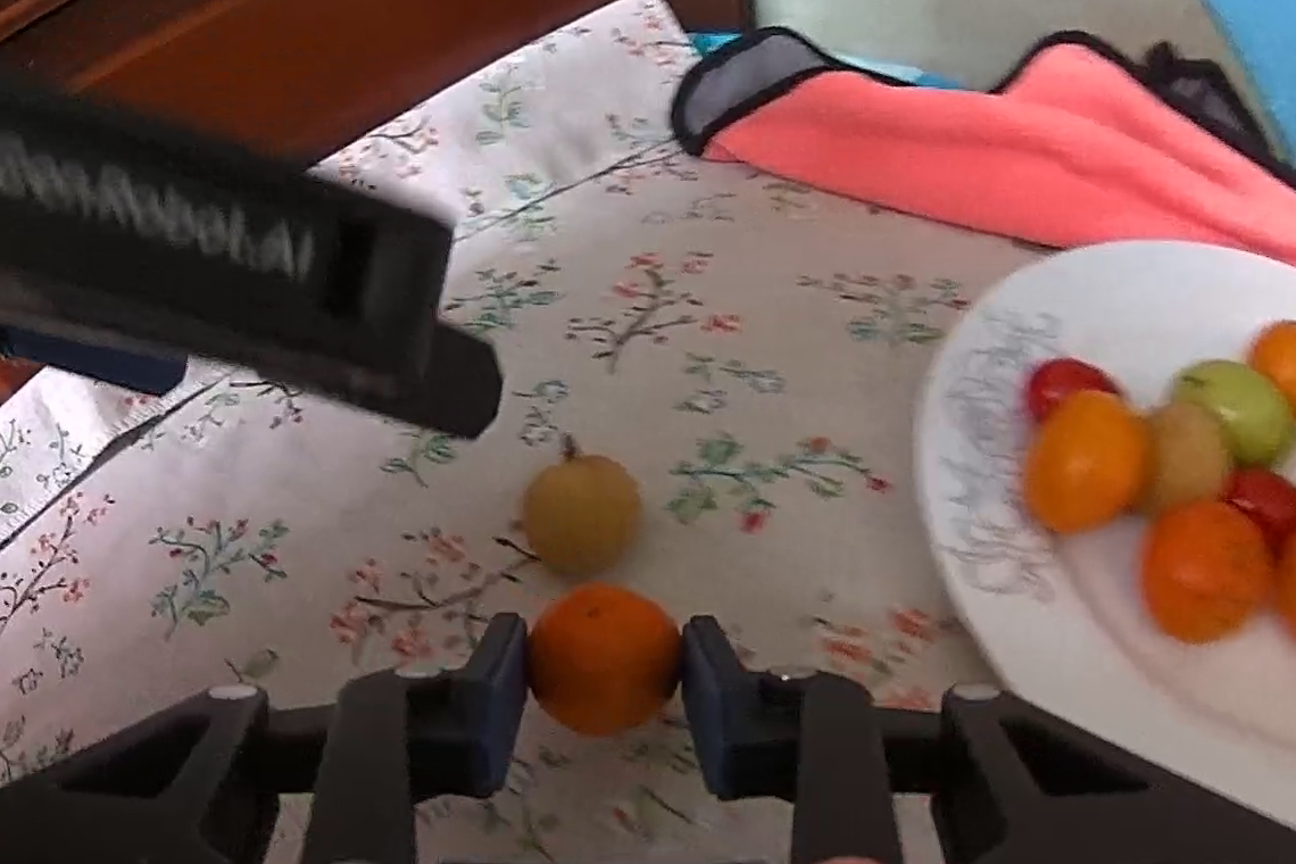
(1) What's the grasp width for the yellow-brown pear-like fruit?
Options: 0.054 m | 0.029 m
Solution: 0.029 m
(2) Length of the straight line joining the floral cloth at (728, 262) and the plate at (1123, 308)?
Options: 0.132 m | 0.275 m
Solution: 0.132 m
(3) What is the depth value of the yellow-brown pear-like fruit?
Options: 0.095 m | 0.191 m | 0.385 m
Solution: 0.191 m
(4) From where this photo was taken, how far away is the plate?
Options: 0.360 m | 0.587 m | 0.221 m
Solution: 0.221 m
